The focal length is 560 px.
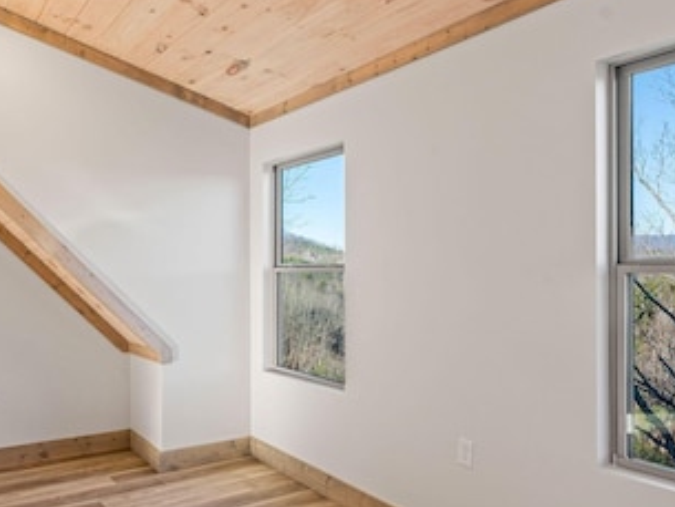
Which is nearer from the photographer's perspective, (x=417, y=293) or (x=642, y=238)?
(x=642, y=238)

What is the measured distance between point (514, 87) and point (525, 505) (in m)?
1.60

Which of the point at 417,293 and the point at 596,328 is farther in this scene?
the point at 417,293

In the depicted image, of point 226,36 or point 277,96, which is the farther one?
point 277,96

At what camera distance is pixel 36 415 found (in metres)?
3.41

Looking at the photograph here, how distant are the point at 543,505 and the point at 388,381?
835mm

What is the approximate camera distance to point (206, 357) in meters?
3.53

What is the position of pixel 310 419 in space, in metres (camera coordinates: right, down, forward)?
(-0.18, 0.97, 3.26)

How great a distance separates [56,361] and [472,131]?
114 inches

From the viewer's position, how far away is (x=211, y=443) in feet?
11.6

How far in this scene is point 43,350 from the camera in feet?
11.3

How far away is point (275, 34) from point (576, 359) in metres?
1.86

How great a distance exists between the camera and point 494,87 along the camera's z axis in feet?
7.94

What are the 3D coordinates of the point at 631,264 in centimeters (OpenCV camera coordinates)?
(97, 4, 214)

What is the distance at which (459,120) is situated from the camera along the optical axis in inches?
100.0

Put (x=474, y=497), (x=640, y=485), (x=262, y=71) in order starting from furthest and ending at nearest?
(x=262, y=71)
(x=474, y=497)
(x=640, y=485)

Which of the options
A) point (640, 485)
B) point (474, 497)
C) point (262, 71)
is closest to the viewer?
point (640, 485)

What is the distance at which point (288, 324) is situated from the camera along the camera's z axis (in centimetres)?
365

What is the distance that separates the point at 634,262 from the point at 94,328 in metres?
3.15

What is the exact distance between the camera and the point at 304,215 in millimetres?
3561

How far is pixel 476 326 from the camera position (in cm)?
245

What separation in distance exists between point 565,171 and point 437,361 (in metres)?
0.94

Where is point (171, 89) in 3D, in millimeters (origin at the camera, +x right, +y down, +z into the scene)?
(-1020, -980, 3294)
